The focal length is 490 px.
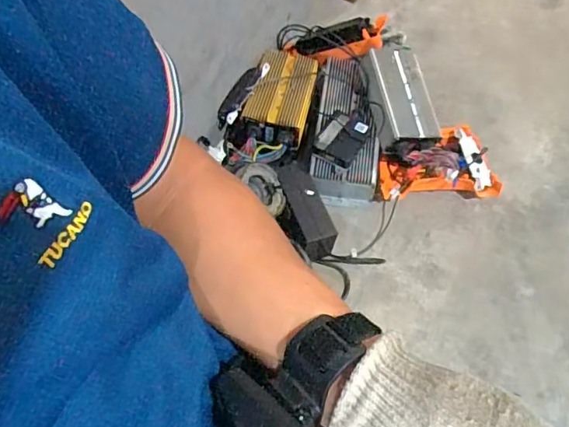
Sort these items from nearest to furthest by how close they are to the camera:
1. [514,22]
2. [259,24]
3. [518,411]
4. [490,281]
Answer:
1. [518,411]
2. [490,281]
3. [259,24]
4. [514,22]

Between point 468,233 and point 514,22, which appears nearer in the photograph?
point 468,233

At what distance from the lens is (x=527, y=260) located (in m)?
0.949

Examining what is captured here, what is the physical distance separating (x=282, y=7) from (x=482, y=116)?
530mm

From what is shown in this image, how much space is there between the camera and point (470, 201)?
101.0 cm

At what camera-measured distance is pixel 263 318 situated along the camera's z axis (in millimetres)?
296

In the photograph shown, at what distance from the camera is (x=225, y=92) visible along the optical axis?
0.996 metres

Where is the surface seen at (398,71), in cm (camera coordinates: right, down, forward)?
(24.6, -30.4, 102.2)

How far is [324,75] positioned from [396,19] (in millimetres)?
325

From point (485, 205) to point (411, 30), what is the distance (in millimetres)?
521

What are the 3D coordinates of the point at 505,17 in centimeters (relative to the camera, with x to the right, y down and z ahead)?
(58.2, -51.6, 122.3)

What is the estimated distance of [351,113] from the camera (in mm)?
1029

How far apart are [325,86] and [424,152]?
264 mm

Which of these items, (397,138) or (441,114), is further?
(441,114)

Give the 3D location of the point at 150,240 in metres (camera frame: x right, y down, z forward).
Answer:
(-0.079, 0.016, 0.305)

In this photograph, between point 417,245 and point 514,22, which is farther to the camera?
point 514,22

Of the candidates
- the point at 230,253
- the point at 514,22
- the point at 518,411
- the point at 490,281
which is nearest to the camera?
the point at 518,411

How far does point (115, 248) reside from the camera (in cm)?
30.4

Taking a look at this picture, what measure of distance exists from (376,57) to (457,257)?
459 mm

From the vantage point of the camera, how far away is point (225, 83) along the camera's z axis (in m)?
0.989

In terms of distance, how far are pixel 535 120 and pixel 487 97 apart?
126 millimetres

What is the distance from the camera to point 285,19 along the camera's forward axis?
1.141 meters

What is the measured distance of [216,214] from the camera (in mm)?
334
